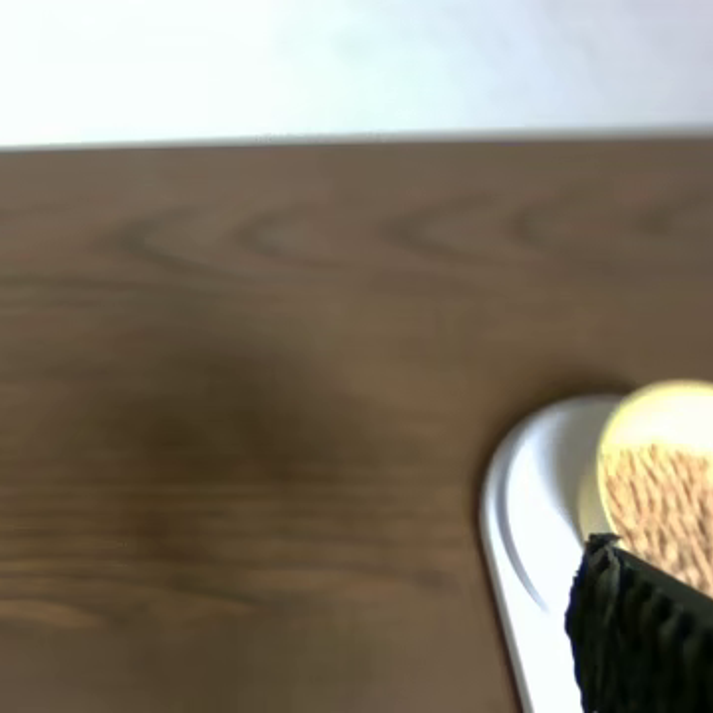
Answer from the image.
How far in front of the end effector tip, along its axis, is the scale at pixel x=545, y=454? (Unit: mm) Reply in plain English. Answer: About 213 mm, forward only.
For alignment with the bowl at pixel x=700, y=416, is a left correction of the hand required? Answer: no
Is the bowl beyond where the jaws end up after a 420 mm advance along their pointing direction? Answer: no
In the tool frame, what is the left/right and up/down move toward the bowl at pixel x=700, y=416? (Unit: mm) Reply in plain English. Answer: Shift 209 mm right and 93 mm down.
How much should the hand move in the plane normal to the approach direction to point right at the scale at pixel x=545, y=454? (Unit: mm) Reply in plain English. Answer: Go 143 mm right and 124 mm down.
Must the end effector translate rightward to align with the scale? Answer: yes
